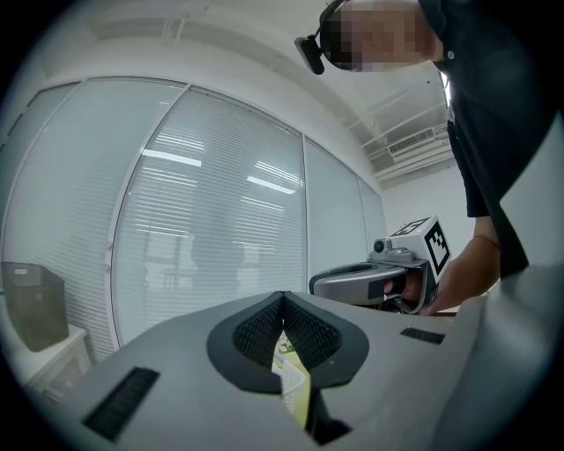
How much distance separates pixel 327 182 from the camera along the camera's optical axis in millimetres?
1180

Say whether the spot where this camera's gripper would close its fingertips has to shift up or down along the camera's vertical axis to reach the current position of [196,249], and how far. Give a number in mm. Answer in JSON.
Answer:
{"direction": "down", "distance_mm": 56}

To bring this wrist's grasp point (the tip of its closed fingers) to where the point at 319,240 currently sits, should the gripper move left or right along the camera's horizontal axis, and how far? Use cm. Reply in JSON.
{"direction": "right", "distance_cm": 27.2}

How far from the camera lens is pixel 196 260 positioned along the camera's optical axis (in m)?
0.54

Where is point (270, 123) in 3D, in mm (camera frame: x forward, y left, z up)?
(940, 93, 851)

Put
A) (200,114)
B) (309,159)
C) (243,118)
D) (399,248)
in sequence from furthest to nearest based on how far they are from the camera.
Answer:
(309,159) > (243,118) > (200,114) > (399,248)

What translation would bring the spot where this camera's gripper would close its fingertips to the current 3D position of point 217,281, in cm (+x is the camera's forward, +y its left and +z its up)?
(46.4, 31.9, -21.2)

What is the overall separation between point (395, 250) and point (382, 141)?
112.91 inches

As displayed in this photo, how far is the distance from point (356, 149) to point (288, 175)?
183.7 cm

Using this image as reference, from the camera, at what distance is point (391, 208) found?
196.2 cm

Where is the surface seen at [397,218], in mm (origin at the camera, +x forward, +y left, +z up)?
(1869, -1970, 142)

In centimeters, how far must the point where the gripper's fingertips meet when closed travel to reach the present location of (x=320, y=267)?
90.6

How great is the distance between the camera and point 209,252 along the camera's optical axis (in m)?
0.58

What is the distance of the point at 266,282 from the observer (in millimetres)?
709

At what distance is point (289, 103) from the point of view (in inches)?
45.91

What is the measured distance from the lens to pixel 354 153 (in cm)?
180.6

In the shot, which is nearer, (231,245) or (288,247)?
(231,245)

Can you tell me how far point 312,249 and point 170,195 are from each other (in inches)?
35.53

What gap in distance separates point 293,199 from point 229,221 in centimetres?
46.0

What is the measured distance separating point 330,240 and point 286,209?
464 mm

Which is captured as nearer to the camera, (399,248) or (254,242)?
(399,248)

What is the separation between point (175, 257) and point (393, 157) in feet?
9.38

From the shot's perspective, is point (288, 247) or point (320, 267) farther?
point (320, 267)

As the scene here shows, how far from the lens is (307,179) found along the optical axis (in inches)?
40.53

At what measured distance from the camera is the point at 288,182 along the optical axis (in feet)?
3.01

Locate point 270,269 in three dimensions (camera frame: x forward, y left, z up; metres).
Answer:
(0.733, 0.069, -0.249)

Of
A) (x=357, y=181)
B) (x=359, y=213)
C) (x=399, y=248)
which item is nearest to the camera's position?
(x=399, y=248)
